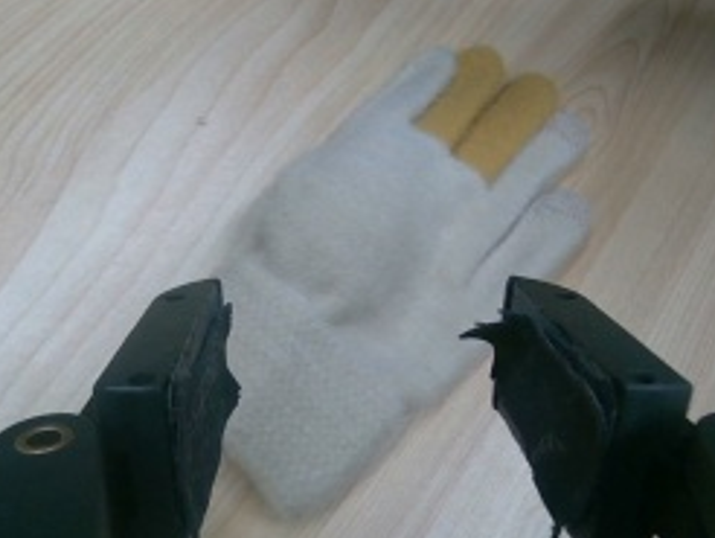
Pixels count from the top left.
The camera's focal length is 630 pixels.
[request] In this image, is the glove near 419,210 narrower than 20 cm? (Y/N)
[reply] Y.
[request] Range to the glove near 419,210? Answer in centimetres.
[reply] The z-distance from the camera to the glove near 419,210 is 21.4 cm.
